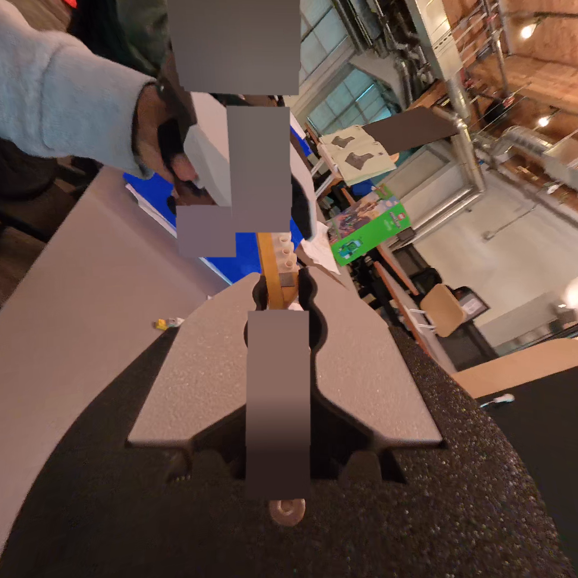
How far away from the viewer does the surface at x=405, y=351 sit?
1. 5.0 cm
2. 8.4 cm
2. 8.4 cm
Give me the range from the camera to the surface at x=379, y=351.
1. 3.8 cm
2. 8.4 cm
2. 8.4 cm
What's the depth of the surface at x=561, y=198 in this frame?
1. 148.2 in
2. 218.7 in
1. 148.2 in
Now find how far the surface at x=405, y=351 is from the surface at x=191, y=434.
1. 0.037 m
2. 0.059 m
2. 0.059 m
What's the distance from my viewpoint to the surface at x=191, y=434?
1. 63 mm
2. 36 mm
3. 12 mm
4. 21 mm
1. 63 mm
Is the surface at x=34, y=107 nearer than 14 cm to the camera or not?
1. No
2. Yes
1. No
